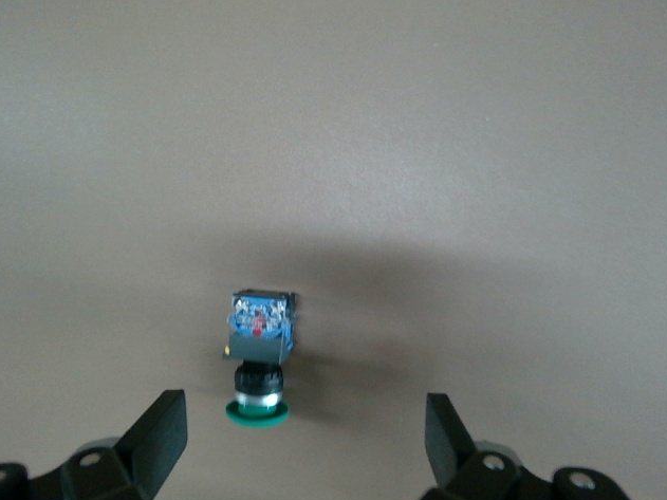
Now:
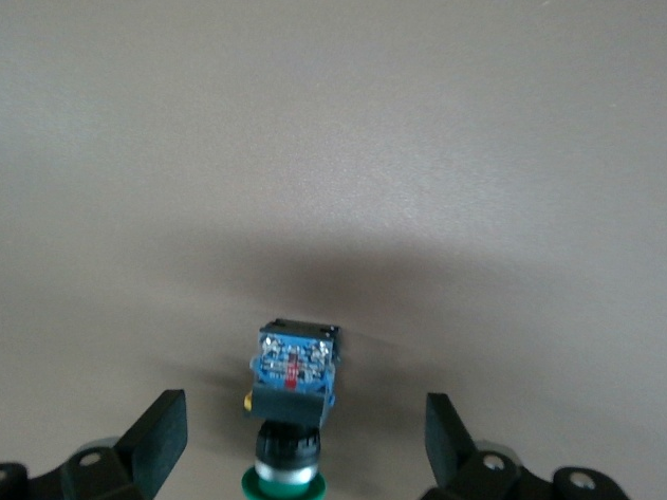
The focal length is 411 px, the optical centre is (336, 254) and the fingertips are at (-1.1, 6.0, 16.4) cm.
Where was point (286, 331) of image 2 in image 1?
[253, 294]
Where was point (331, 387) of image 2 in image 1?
[288, 335]
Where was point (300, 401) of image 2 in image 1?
[265, 345]
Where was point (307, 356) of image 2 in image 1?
[267, 312]
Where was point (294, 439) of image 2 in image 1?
[261, 373]
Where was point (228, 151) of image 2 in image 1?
[224, 154]
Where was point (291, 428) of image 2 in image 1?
[259, 366]
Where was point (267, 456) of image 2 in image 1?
[242, 386]
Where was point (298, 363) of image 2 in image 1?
[262, 317]
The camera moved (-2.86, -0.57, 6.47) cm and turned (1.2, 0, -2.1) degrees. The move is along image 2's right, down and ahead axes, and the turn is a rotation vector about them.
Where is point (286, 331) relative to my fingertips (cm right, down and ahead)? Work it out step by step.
In image 1: (253, 294)
Lens distortion: small
With the camera's turn undone = (253, 294) rotated by (-1.2, 0, 2.1) degrees = (251, 300)
Shift in x = 251 − 286 = -35 px
Pixels from centre = 251 − 336 = -85 px
Depth = (focal length × move right − pixels from centre × move ahead) / shift = (411 × (-2.86) − (-85) × 6.47) / (-35) = (-1175.46 − (-549.95)) / (-35) = -625.51 / (-35) = 17.9 cm
Right of the camera = (x − centre x) × depth / focal length = (286 − 336) × 17.9 / 411 = -2.2 cm
Down from the camera = (y − centre y) × depth / focal length = (331 − 254) × 17.9 / 411 = 3.4 cm
From the fingertips = (right, down, depth) − fingertips = (-2.2, 3.4, 17.9) − (-1.1, 6.0, 16.4) = (-1.1, -2.6, 1.5) cm
Between the fingers? no
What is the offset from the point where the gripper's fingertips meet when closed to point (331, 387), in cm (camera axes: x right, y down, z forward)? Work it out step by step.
In image 1: (288, 335)
Lens distortion: small
With the camera's turn undone = (288, 335) rotated by (-1.2, 0, 2.1) degrees = (285, 342)
Shift in x = 285 − 331 = -46 px
Pixels from centre = 285 − 336 = -51 px
Depth = (focal length × move right − pixels from centre × move ahead) / shift = (411 × (-2.86) − (-51) × 6.47) / (-46) = (-1175.46 − (-329.97)) / (-46) = -845.49 / (-46) = 18.4 cm
Right of the camera = (x − centre x) × depth / focal length = (331 − 336) × 18.4 / 411 = -0.2 cm
Down from the camera = (y − centre y) × depth / focal length = (387 − 254) × 18.4 / 411 = 6.0 cm
From the fingertips = (right, down, depth) − fingertips = (-0.2, 6.0, 18.4) − (-1.1, 6.0, 16.4) = (0.9, 0.0, 2.0) cm
Between the fingers? no
